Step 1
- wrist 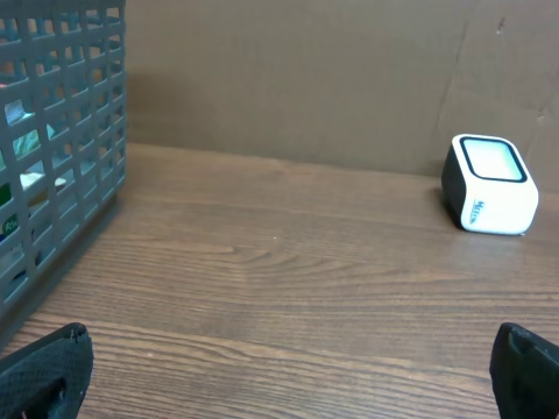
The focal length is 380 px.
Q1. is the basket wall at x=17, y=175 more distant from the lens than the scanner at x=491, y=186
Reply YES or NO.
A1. NO

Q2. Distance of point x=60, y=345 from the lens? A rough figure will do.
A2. 84 millimetres

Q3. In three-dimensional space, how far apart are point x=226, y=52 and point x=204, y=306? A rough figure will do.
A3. 397 millimetres

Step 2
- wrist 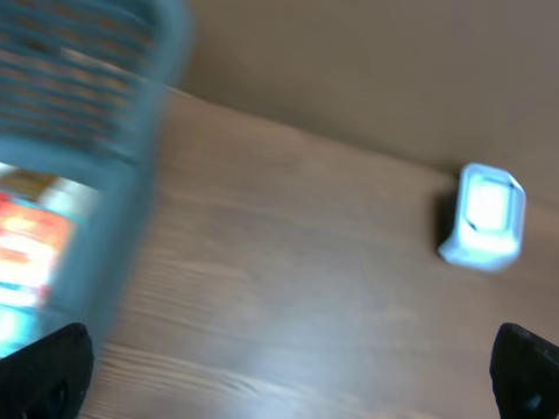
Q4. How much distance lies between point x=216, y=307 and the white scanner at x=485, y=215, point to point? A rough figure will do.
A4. 384 millimetres

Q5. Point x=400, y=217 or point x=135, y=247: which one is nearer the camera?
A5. Point x=135, y=247

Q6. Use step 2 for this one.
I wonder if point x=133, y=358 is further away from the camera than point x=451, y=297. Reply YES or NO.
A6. NO

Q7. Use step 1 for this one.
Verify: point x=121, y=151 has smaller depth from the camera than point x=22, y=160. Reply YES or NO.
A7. NO

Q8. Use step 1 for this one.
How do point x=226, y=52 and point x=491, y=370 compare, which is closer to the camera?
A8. Point x=491, y=370

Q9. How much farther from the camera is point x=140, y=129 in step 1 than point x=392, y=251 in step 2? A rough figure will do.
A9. 90 millimetres

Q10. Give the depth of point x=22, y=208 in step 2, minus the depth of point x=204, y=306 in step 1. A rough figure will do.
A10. 89 millimetres

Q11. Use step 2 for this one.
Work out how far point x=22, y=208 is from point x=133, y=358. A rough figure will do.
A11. 207 millimetres

